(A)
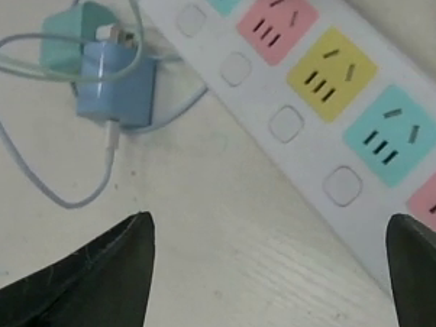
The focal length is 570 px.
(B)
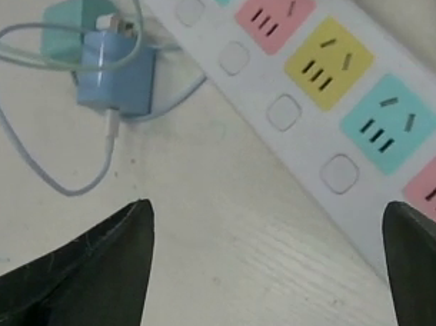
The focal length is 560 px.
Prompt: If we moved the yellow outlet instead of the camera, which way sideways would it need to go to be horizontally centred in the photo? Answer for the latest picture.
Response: left

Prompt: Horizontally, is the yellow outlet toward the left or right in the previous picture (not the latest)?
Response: right

